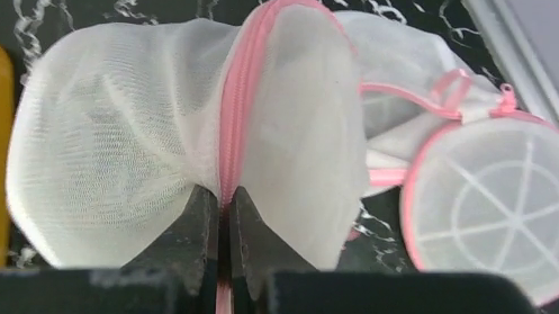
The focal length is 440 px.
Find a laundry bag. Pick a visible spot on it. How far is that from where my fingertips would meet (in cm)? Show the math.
Where the fingertips would meet: pixel (225, 196), depth: about 14.9 cm
Laundry bag: pixel (492, 179), depth: about 33.7 cm
Forward = object depth - fingertip depth = 33.7 - 14.9 = 18.8 cm
Right of the fingertips: about 20.4 cm
Down from the fingertips: about 1.2 cm
Straight-line distance = sqrt(forward^2 + right^2 + down^2) = sqrt(18.8^2 + 20.4^2 + 1.2^2) = 27.8 cm
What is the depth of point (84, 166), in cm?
16.8
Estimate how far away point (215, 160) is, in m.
0.135
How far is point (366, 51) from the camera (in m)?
0.354
